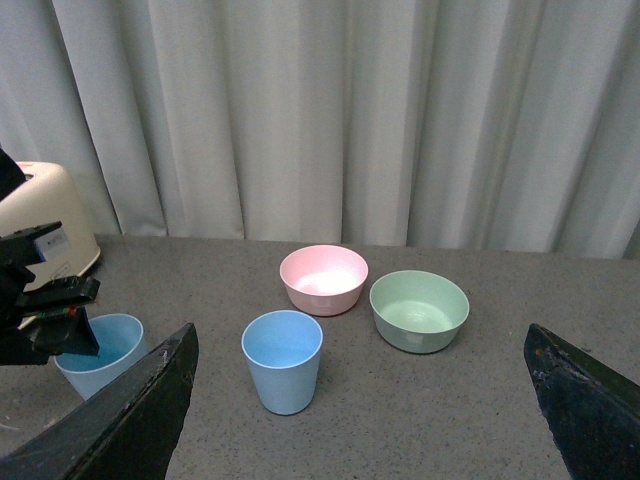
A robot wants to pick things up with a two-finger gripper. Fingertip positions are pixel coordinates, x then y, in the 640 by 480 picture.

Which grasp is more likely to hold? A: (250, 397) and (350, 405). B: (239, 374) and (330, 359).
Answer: B

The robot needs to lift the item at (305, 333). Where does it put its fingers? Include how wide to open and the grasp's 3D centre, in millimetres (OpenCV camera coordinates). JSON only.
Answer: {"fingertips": [[237, 362], [329, 353]], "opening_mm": 90, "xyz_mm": [-36, 111, 391]}

